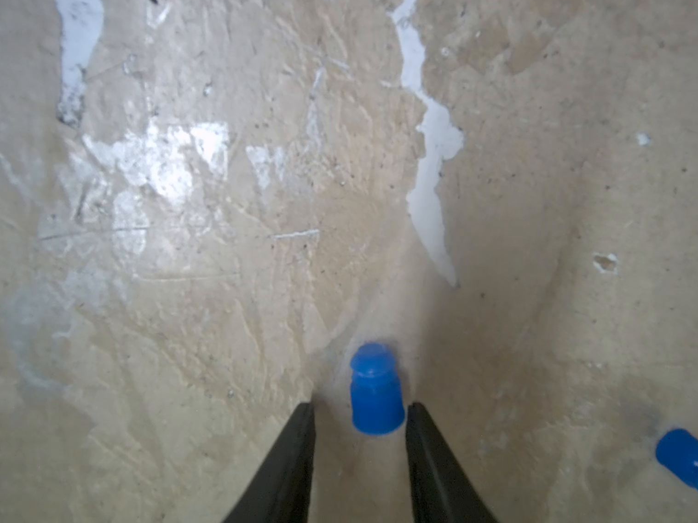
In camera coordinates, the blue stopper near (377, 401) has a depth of 90 mm.
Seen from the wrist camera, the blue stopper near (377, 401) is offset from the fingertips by 5 mm right.
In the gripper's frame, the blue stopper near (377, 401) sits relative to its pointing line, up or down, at 10 mm up.
